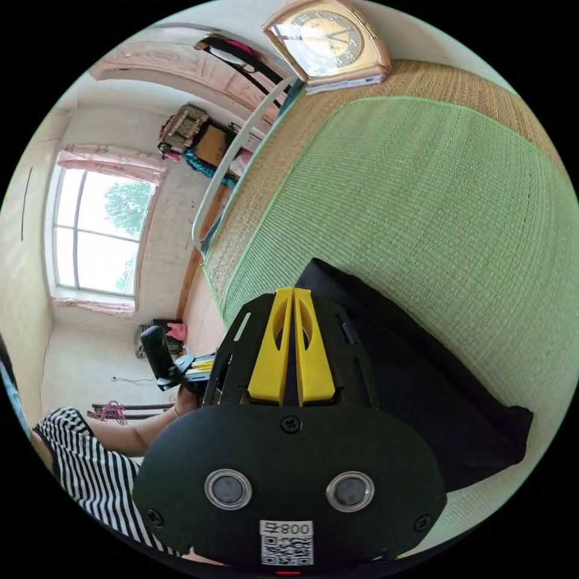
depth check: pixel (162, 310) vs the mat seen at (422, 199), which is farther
pixel (162, 310)

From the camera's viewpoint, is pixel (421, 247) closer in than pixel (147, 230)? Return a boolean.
true

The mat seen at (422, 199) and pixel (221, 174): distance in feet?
2 feet

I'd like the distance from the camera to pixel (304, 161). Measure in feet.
1 foot

